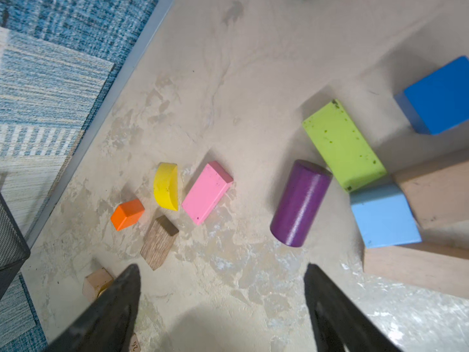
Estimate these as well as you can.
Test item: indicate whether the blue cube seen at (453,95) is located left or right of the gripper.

right

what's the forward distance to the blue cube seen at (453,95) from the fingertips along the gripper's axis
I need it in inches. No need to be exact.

approx. 2 inches

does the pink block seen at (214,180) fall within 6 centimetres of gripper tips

no

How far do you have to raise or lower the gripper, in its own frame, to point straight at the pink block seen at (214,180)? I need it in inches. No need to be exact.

1 inch down

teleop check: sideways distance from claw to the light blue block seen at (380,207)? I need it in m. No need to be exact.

0.10 metres right

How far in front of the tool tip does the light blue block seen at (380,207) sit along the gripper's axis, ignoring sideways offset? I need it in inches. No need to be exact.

approx. 2 inches

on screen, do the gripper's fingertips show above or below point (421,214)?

below

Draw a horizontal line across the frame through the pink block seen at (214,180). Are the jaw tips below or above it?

below

